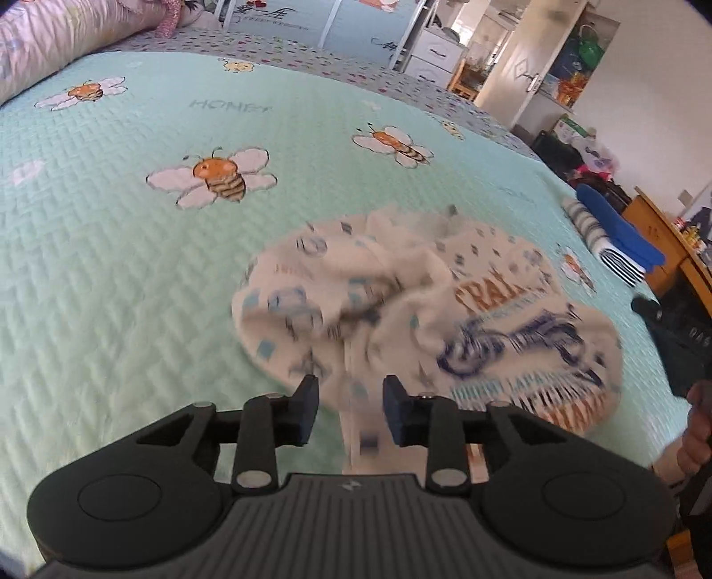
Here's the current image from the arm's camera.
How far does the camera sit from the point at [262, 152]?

approximately 35.4 cm

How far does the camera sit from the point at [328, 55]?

approximately 102.5 cm

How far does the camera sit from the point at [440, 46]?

approximately 177.2 cm

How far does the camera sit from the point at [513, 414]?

approximately 8.4 cm

